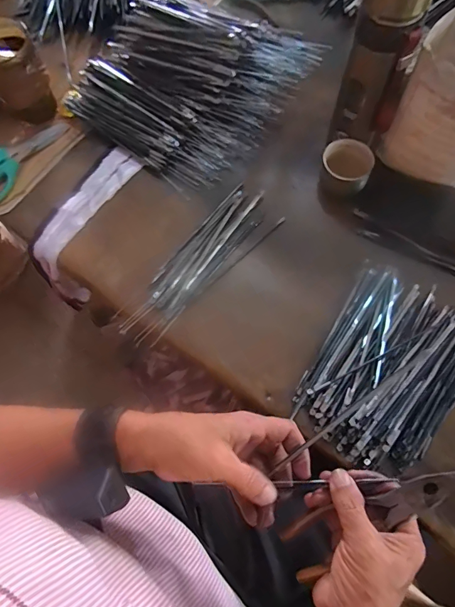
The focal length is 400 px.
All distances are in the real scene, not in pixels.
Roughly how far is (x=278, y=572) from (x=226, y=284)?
33.2cm

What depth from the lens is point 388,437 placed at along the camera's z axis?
40.9cm

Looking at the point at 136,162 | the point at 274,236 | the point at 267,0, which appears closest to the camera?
the point at 274,236

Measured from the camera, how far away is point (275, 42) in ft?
1.941

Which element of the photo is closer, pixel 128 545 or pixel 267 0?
pixel 128 545

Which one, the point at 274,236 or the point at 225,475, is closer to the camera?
the point at 225,475

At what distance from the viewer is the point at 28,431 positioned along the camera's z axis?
32.6 centimetres

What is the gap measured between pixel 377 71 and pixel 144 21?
1.163 ft

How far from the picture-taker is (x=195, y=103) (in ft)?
1.879

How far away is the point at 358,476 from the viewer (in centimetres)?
31.9

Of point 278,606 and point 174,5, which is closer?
point 278,606

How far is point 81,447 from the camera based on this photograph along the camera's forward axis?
30.5 centimetres

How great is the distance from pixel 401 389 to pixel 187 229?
0.331 m

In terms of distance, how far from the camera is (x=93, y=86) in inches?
24.14

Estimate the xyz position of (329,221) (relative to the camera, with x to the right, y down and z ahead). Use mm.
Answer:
(137, -108, 545)

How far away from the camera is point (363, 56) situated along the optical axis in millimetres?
443

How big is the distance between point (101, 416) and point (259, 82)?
1.591 feet

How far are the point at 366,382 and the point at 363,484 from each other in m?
0.145

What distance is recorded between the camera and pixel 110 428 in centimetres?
31.0

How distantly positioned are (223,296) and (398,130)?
299 millimetres

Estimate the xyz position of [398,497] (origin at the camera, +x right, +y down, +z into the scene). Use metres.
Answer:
(0.134, 0.152, 0.298)

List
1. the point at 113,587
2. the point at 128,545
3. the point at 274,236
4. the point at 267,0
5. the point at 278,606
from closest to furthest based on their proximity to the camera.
the point at 113,587, the point at 128,545, the point at 278,606, the point at 274,236, the point at 267,0

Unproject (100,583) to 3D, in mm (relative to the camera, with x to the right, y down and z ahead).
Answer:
(-88, 195, 264)
